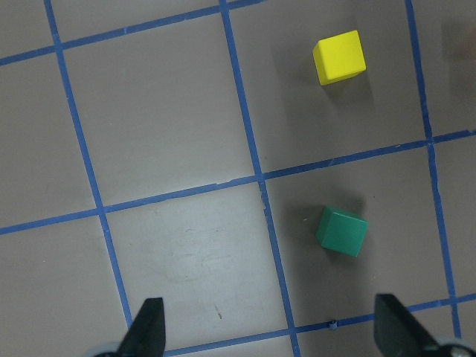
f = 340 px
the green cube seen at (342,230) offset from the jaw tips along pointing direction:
291 mm
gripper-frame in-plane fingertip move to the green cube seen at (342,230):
122 mm to the right, 41 mm down
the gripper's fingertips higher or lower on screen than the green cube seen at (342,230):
lower
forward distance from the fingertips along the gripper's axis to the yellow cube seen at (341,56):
284 mm
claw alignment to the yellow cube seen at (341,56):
112 mm to the right, 180 mm up
